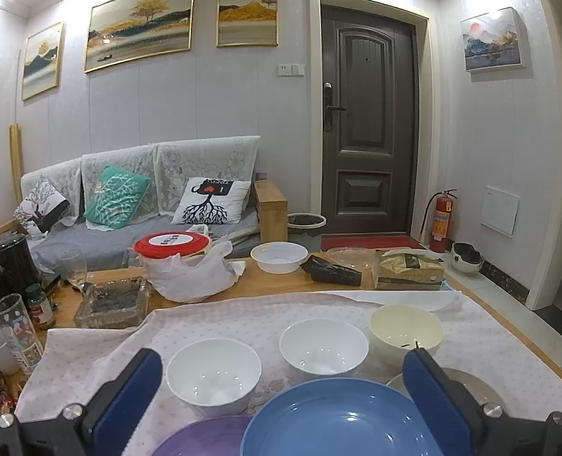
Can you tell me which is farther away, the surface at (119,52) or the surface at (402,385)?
The surface at (119,52)

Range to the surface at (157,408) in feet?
0.9 ft

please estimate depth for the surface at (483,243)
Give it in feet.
5.4 ft

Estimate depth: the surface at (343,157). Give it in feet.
7.0 ft

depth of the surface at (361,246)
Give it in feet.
6.9 ft

